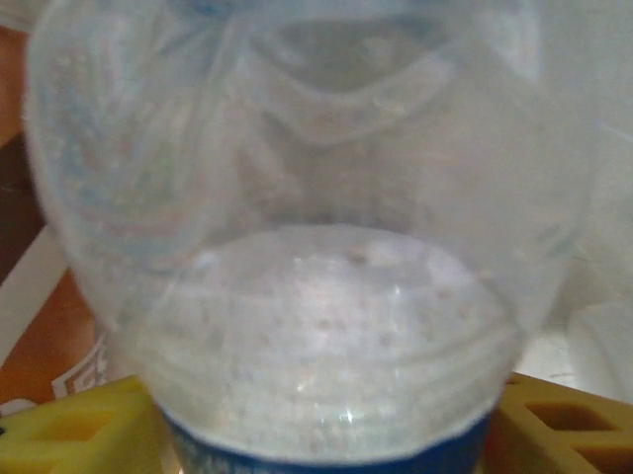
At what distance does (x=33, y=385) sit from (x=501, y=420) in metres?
0.13

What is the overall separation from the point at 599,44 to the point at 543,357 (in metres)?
0.08

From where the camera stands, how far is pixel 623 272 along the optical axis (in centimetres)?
9.2

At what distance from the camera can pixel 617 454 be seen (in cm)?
5.7

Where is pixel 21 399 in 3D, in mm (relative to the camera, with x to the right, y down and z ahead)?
(-89, 50, 118)

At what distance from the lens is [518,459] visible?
6.3cm

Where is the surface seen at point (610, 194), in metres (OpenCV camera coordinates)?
(0.066, -0.010, 0.085)

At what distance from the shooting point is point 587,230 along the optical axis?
8.9 centimetres

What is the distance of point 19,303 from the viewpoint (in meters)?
0.11

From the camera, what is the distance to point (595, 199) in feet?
0.28

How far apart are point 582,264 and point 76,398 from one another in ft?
0.37

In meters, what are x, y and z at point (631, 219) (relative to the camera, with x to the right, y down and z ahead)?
(0.072, -0.004, 0.087)

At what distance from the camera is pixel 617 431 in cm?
6.0

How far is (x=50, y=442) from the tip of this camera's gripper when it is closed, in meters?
0.05

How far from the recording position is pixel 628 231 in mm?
88

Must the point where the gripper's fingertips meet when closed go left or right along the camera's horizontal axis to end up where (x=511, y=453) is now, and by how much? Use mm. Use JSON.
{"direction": "right", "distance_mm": 32}

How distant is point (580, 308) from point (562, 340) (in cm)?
1.0

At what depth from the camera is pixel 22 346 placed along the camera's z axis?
11.3 cm

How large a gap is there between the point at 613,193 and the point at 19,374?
165mm
